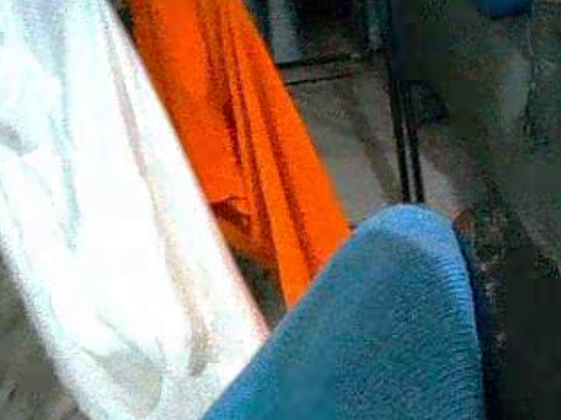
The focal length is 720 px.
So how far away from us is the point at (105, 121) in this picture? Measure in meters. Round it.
0.67 meters.

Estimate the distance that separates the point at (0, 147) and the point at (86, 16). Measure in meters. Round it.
0.22 meters.

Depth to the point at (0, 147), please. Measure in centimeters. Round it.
78 centimeters.

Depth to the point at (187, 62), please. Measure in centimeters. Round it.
70 centimeters.

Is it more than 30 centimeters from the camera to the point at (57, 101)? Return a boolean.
True

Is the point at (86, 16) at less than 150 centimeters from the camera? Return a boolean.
True

